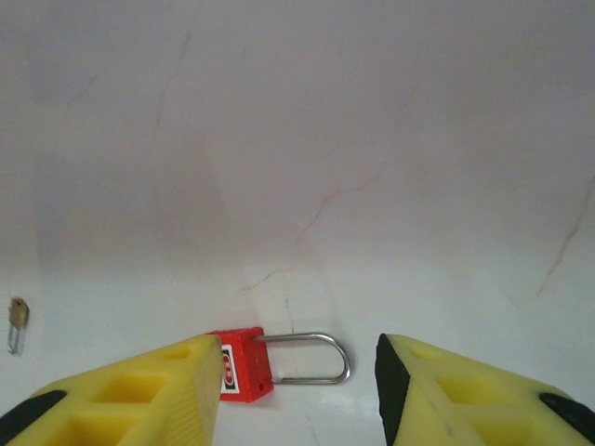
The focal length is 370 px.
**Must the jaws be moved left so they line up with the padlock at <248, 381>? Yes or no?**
yes

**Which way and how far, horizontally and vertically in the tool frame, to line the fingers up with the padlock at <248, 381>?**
28 millimeters to the left, then 98 millimeters down

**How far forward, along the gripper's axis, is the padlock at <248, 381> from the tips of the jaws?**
72 millimeters

